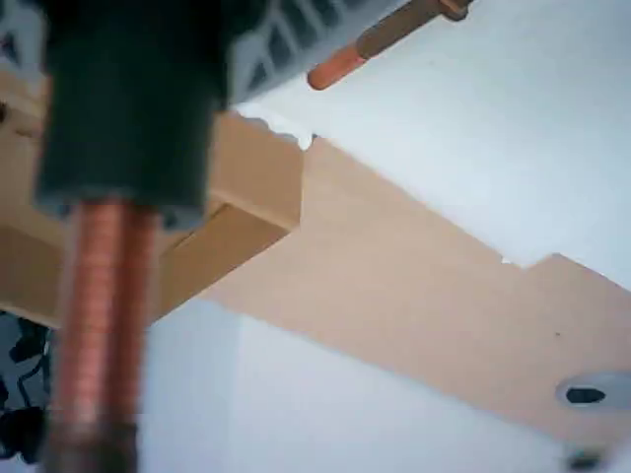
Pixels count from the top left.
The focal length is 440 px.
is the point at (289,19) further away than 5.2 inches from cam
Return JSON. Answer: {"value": false}
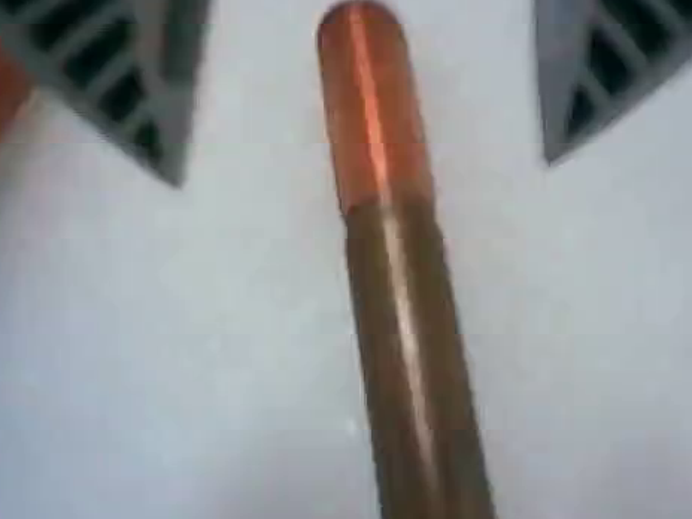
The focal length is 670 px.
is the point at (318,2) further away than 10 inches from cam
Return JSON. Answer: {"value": false}
